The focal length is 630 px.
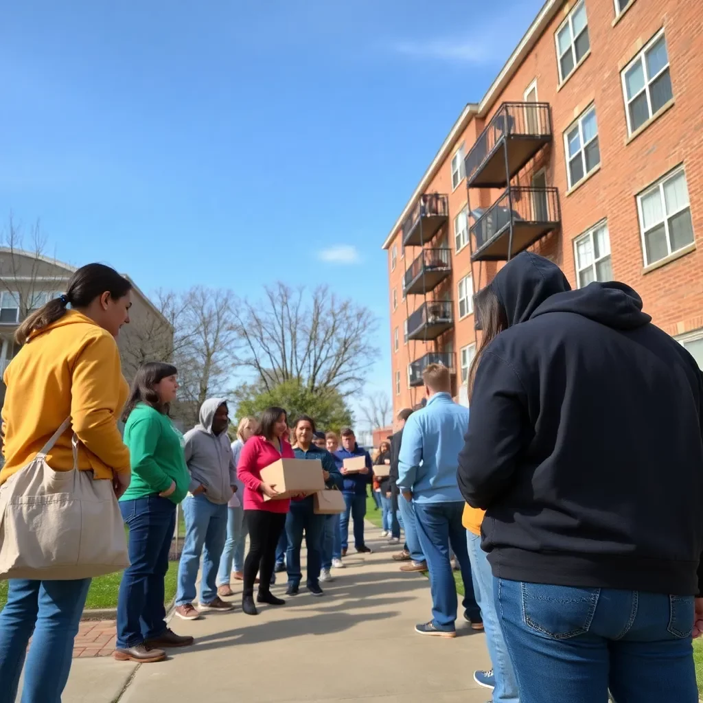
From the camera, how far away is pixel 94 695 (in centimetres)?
395

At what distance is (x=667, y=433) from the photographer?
5.77 ft

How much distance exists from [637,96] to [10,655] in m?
16.3

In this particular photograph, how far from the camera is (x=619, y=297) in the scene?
1874 millimetres

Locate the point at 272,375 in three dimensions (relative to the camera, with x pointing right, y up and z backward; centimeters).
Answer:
(-590, -176, -4666)

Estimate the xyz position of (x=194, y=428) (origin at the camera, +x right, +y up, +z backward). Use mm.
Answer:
(-1618, -797, -6473)

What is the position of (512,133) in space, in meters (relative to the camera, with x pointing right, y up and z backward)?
(5.02, 6.79, -19.55)

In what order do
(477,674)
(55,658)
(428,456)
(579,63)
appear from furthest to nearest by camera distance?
1. (579,63)
2. (428,456)
3. (477,674)
4. (55,658)

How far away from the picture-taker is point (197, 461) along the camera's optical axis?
6.19m

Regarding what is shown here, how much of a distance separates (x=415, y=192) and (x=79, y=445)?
3375 cm

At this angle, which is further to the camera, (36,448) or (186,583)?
(186,583)

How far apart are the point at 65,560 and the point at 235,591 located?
5.37 metres

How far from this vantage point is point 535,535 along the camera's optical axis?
67.9 inches

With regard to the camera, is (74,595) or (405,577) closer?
(74,595)

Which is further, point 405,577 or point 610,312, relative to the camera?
point 405,577

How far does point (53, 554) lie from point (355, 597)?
4.90 metres

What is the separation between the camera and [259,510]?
6.45 m

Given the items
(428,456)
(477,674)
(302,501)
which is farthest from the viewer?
(302,501)

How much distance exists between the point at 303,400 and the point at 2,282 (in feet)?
49.7

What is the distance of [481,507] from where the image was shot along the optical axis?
1969mm

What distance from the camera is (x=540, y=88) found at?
66.0ft

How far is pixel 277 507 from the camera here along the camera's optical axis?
21.3ft

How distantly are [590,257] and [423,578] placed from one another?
1212 cm
